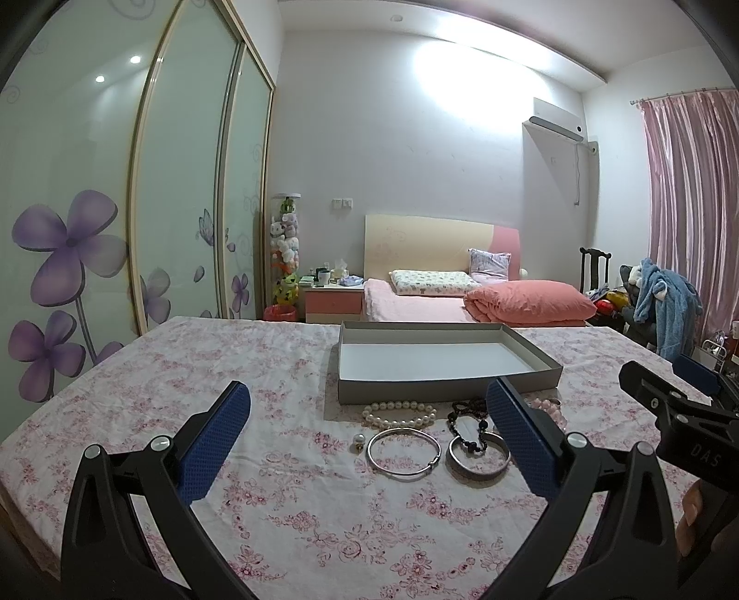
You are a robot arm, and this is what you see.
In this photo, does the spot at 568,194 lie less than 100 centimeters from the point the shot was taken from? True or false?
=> False.
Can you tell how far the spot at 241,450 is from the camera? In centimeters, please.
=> 23.2 centimeters.
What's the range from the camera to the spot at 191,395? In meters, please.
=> 0.304 meters.
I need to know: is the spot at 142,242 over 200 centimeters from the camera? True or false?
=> False.
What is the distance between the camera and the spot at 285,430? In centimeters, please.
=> 27.3 centimeters.
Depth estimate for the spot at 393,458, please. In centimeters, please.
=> 24.4 centimeters.
